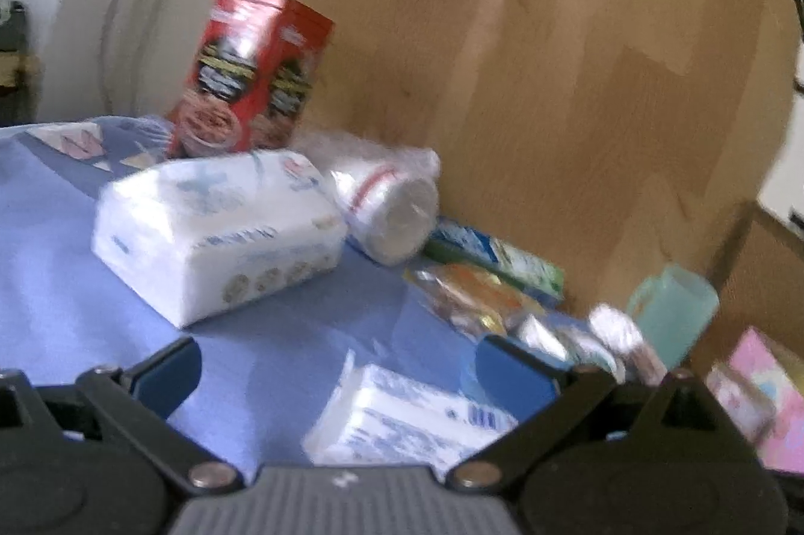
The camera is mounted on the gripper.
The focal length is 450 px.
- Suppose you trimmed away the right half of the picture. Would most of the red carton seen at 251,76 remain?
- yes
- Would a person facing the camera need to reach to their left to get the red carton seen at 251,76?
- no
- Would the NumPy slice img[:, img.shape[1] // 2:] include the part of the blue cloth seen at 2,232?
- no
